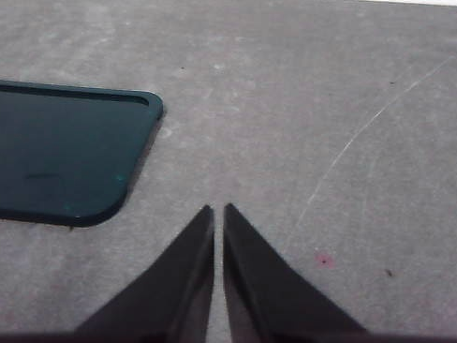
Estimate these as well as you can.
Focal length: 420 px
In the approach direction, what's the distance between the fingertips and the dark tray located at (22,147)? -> 19.8 cm
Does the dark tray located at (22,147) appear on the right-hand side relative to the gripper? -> no
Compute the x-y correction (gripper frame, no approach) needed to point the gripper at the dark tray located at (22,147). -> left 15.2 cm, down 7.0 cm
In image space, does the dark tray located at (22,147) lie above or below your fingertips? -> above
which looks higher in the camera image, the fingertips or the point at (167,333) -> the fingertips
